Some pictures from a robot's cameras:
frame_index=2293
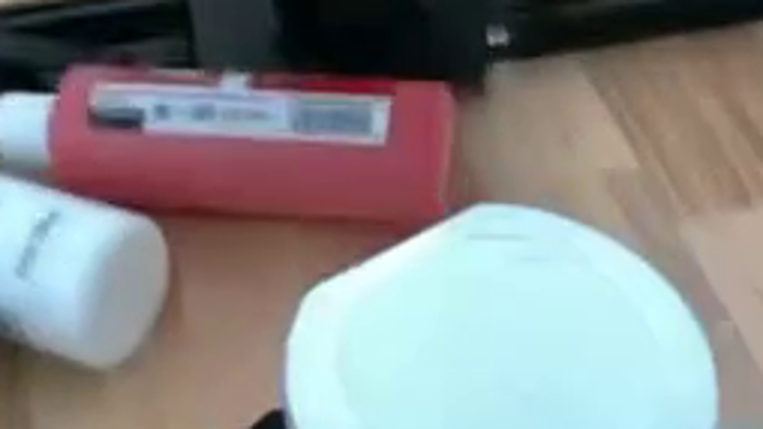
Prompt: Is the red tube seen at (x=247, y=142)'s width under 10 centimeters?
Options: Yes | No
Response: Yes

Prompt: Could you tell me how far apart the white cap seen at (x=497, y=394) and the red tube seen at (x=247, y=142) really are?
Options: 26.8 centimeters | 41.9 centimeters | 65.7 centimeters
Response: 26.8 centimeters

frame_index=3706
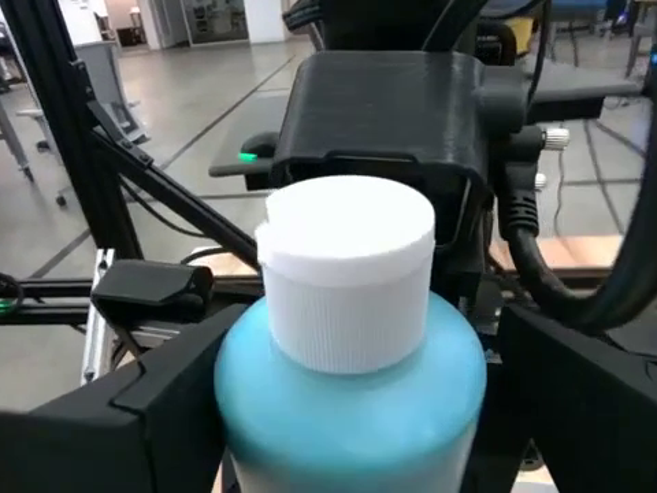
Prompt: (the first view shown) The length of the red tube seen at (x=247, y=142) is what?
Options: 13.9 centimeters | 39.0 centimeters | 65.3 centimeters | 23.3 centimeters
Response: 13.9 centimeters

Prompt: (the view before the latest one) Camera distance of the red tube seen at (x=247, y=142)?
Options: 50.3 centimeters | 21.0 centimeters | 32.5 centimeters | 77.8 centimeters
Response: 32.5 centimeters

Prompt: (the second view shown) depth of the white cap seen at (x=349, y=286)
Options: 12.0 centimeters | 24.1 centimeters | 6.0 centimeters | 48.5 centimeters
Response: 6.0 centimeters

